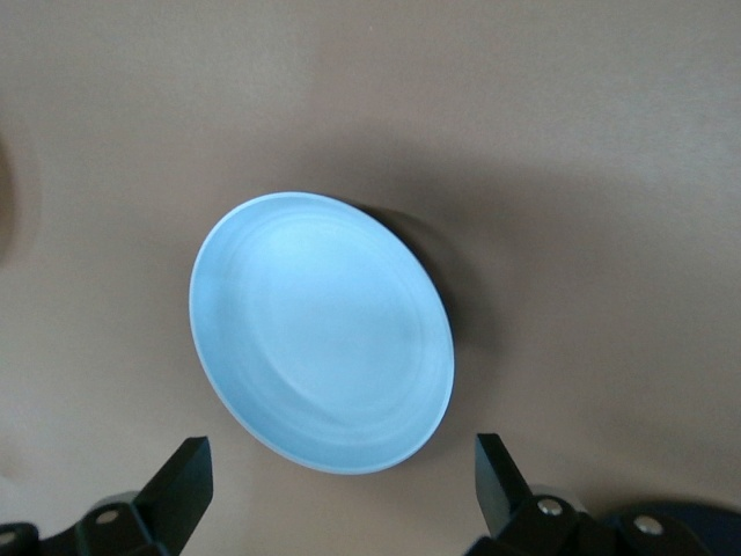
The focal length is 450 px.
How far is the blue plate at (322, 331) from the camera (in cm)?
29.6
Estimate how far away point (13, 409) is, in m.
0.53
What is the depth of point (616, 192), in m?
0.23
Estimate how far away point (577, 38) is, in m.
0.22
